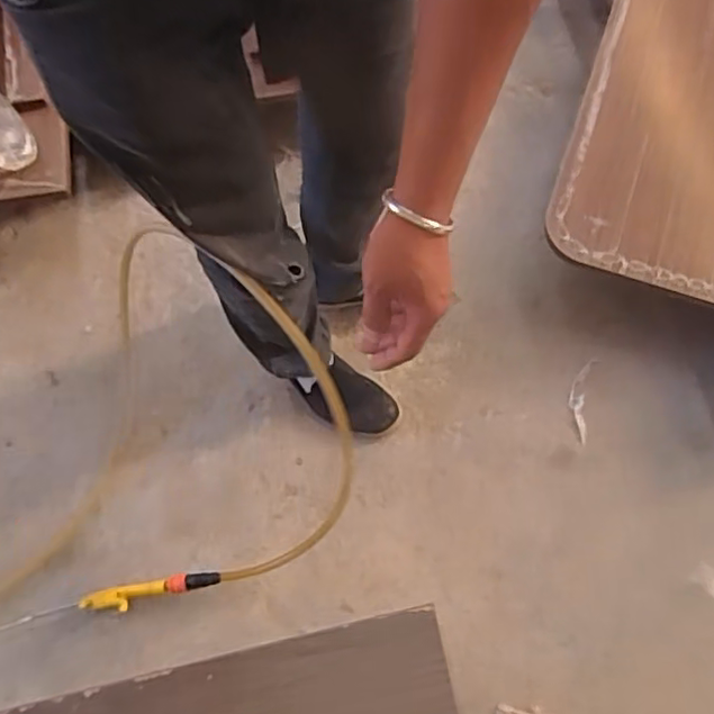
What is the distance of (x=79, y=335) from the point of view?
47.58 inches

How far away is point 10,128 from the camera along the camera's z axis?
3.757 feet

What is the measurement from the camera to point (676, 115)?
1143 millimetres

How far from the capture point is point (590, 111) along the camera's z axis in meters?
1.130

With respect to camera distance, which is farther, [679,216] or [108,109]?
[679,216]

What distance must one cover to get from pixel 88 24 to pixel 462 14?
0.971 feet

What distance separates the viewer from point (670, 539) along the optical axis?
3.246 feet

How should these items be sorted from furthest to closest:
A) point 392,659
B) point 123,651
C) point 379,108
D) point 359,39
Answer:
point 123,651 → point 379,108 → point 359,39 → point 392,659

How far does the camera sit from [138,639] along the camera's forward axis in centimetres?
102.4

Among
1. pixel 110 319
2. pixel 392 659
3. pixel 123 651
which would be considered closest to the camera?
pixel 392 659

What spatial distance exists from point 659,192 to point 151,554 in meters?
0.994

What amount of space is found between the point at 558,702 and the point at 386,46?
893 millimetres

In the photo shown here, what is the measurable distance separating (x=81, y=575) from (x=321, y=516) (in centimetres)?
36.8

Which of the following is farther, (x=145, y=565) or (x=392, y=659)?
(x=145, y=565)

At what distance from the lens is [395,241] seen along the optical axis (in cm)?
51.9

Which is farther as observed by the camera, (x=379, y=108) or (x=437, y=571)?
(x=437, y=571)

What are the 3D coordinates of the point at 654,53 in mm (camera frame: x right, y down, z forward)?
(540, -539, 1188)

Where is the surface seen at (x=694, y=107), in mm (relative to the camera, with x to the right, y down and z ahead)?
(597, -434, 1148)

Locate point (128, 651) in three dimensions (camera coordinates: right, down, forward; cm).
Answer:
(-33.4, 44.6, 101.9)

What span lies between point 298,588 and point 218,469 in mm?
233

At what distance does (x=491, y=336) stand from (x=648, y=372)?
27.8 centimetres

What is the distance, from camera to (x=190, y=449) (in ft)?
3.688

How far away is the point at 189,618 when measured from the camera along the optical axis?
1.026m
